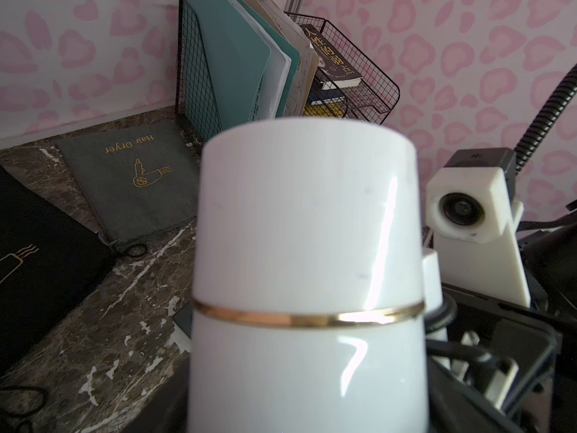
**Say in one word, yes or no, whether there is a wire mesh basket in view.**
Yes

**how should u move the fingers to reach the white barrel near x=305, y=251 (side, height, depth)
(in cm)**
0.0 centimeters to the left / 5.1 centimeters up / 1.3 centimeters back

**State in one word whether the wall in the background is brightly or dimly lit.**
Dimly

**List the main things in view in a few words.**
white cylinder, drawstring bags, folders, wire basket, books, robot parts

